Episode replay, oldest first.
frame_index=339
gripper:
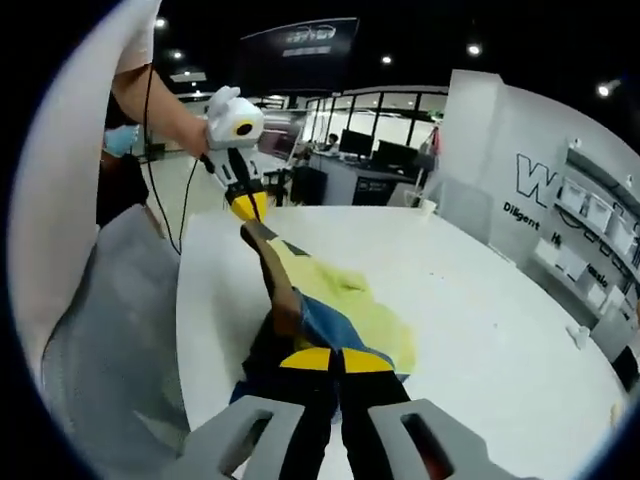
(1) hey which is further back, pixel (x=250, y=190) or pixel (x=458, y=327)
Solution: Pixel (x=458, y=327).
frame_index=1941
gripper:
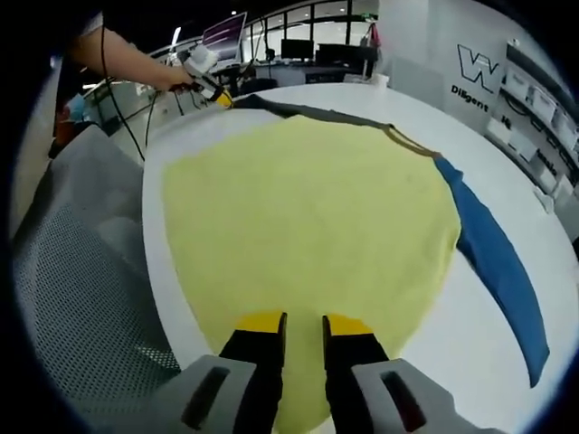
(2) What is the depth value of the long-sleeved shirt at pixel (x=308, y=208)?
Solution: 191 millimeters.
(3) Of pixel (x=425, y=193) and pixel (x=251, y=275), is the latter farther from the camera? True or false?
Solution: False.
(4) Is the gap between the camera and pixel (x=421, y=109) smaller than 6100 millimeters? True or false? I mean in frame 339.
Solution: True.
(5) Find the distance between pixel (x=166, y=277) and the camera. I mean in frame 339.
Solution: 311 millimeters.
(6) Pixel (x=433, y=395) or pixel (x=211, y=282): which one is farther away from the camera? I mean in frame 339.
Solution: Pixel (x=211, y=282).
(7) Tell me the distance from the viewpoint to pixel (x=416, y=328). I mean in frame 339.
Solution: 351 millimeters.
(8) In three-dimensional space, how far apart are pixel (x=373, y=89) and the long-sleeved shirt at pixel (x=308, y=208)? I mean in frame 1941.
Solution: 887 millimeters.
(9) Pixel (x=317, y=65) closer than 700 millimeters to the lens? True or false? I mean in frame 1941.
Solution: False.
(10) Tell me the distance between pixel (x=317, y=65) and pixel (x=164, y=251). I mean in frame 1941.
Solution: 2518 millimeters.
